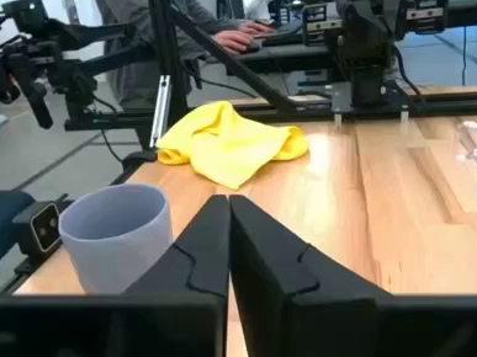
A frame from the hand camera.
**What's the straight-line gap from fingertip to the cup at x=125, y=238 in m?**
0.182 meters

